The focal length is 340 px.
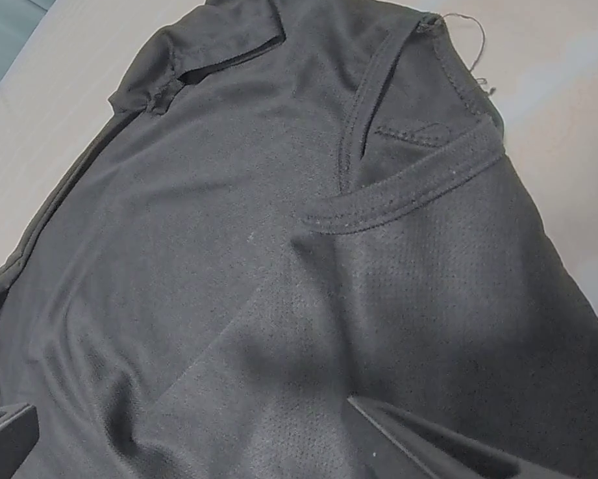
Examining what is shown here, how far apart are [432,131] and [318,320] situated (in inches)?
3.65

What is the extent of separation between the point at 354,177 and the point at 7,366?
0.384 m

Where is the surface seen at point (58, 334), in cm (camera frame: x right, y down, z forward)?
(-19.1, 8.1, 22.1)

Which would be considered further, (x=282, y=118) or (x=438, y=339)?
(x=282, y=118)

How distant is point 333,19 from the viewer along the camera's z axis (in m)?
0.169

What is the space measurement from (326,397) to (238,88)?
0.588 feet

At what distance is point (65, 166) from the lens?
309mm

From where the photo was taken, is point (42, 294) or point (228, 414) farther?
point (42, 294)

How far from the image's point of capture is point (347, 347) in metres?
0.132

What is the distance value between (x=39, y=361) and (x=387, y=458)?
29.0 centimetres

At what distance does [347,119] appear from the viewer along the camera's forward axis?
6.49 inches

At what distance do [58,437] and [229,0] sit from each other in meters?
0.361

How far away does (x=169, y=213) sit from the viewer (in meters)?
0.203

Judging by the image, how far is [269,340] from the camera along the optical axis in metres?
0.147

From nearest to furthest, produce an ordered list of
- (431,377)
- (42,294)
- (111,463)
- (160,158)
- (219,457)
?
(431,377) < (219,457) < (111,463) < (160,158) < (42,294)

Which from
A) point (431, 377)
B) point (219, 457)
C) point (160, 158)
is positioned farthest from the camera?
point (160, 158)

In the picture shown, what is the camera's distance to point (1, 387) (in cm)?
25.6

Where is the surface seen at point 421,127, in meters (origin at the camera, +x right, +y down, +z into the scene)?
(0.055, -0.048, 0.148)

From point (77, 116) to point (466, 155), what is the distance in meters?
0.406

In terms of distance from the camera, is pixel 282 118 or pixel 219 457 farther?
pixel 282 118

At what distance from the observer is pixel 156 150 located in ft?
0.736

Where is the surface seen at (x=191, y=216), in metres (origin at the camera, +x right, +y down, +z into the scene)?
(-0.063, -0.014, 0.194)

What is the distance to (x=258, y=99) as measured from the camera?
7.64 inches
